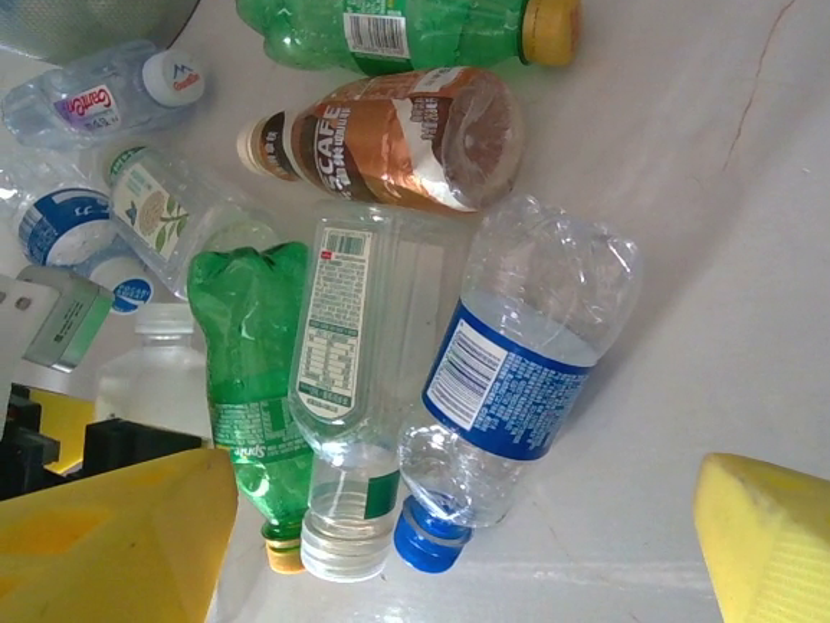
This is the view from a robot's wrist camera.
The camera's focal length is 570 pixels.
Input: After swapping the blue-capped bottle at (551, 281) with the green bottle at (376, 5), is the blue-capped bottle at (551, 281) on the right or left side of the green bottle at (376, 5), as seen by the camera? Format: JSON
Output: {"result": "left"}
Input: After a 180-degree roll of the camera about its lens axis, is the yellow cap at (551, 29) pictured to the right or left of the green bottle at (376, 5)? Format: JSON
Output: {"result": "left"}
